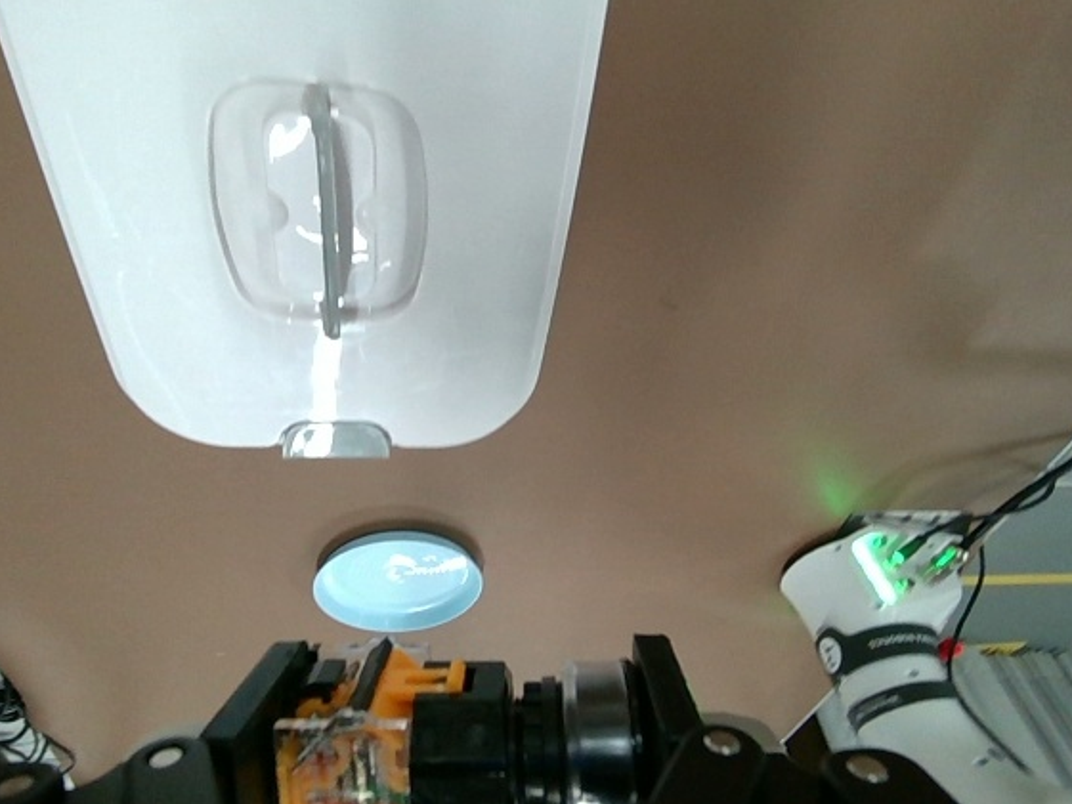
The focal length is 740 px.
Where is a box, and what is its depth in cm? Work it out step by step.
Location: (457, 126)
Endpoints: (52, 197), (574, 197)
Apparent size = 574 - 52 = 522 px
True size: about 24.1 cm
Distance = focal length * true size / apparent size = 740 * 24.1 / 522 = 34.2 cm
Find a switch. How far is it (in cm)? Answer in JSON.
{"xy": [402, 762], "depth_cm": 12.5}
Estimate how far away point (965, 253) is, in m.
0.600
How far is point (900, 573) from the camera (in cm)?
82.3
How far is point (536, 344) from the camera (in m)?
0.424
